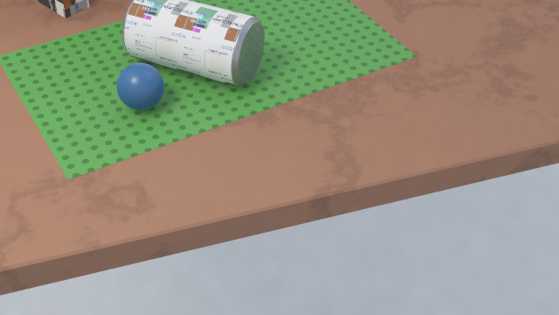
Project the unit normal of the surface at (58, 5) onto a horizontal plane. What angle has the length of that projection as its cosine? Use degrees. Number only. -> 1
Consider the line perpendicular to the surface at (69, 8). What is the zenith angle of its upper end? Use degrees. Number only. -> 90
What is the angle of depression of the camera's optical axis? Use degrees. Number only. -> 41
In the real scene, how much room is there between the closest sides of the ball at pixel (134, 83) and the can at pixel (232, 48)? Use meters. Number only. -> 0.021
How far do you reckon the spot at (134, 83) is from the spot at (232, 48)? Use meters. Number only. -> 0.093
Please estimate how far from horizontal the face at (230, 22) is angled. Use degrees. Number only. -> 10
